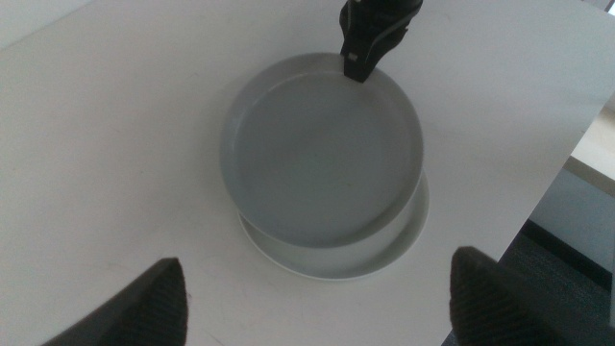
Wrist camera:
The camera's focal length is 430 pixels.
| end effector lateral offset to the white bowl located at (x=385, y=259) | right 6.6 cm |
| fingertips to the grey bowl located at (x=322, y=149) | 30.5 cm |
